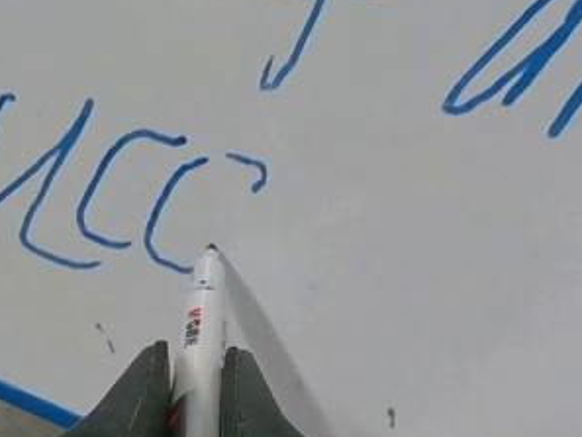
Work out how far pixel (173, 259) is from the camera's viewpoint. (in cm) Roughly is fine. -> 21
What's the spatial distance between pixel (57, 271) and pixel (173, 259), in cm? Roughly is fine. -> 4
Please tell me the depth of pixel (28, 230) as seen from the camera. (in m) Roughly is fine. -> 0.22
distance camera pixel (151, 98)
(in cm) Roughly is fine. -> 21
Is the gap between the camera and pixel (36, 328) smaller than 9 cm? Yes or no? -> no
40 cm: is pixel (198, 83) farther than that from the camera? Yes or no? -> no
